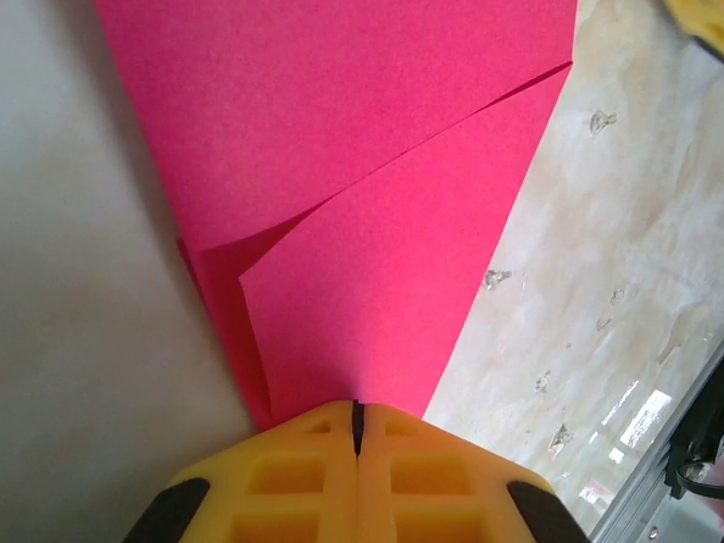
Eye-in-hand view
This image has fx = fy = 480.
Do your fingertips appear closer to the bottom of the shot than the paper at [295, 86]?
Yes
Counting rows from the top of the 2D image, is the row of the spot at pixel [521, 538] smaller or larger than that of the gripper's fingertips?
Larger
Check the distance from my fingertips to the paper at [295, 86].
Approximately 65 millimeters
